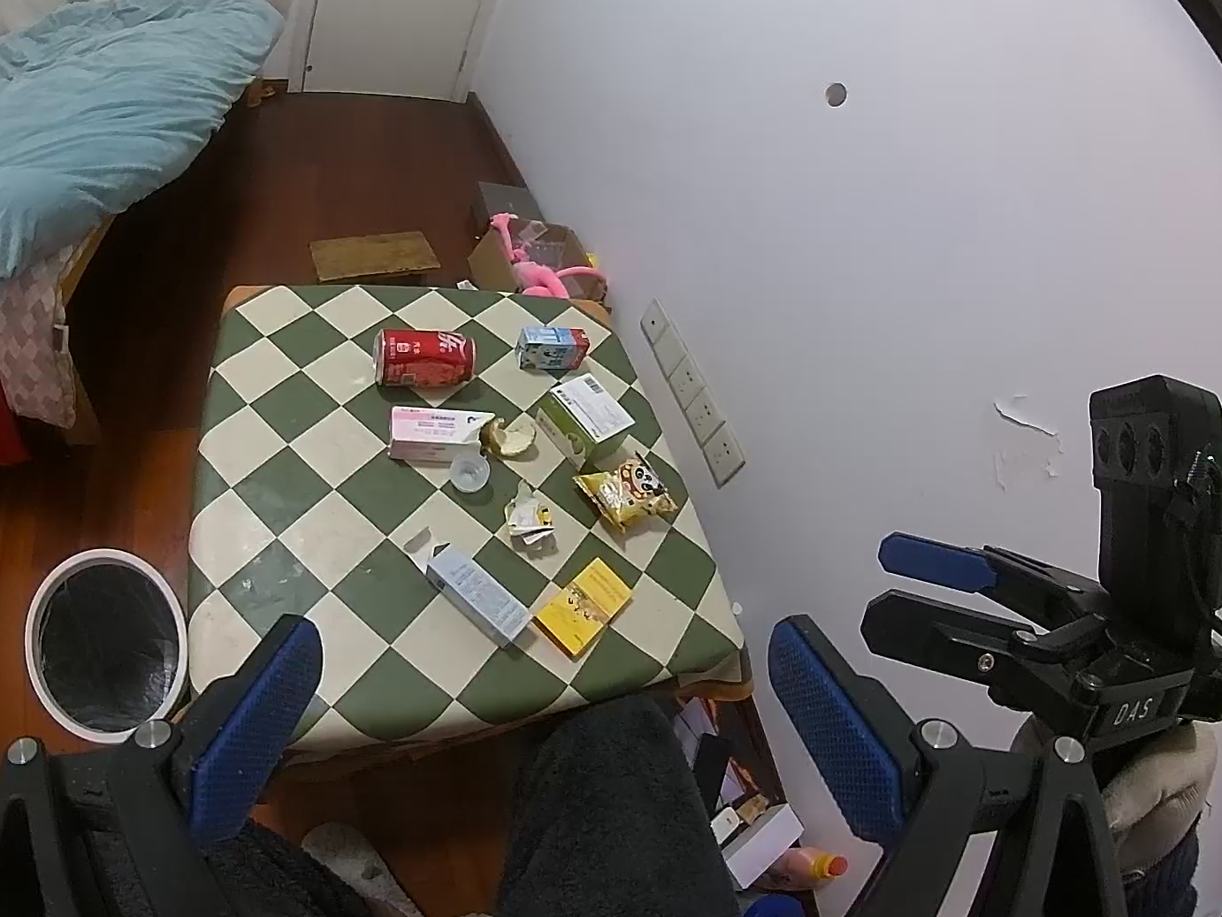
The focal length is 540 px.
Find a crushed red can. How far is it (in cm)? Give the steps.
Location: (408, 356)
Edges: (374, 357), (475, 360)
Size in the image = sqrt((475 - 374)^2 + (360 - 357)^2) = 101 px
Real size ≈ 11.4 cm
Depth = focal length * real size / size in the image = 540 * 11.4 / 101 = 61.0 cm
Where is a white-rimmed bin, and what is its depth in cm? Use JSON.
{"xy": [103, 640], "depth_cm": 56.2}
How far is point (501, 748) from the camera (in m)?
0.807
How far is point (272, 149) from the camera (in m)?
1.611
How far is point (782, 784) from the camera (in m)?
0.818
